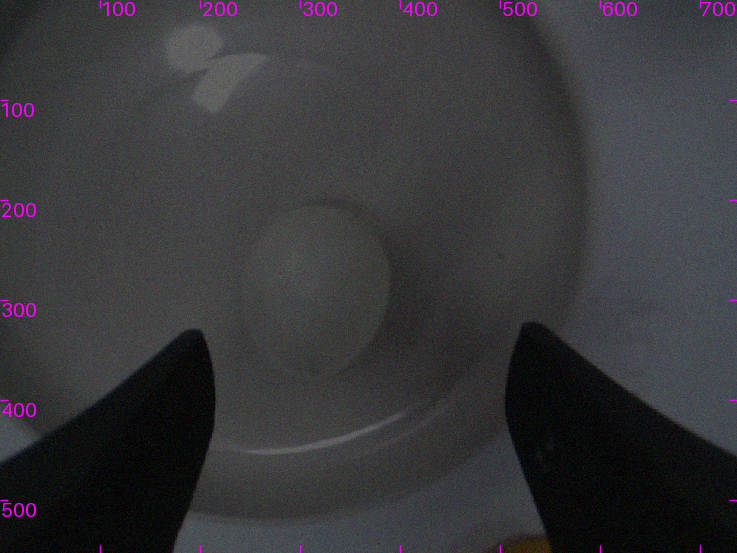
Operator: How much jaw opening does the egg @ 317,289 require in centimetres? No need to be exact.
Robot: 6
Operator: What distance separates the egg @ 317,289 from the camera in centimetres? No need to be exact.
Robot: 22
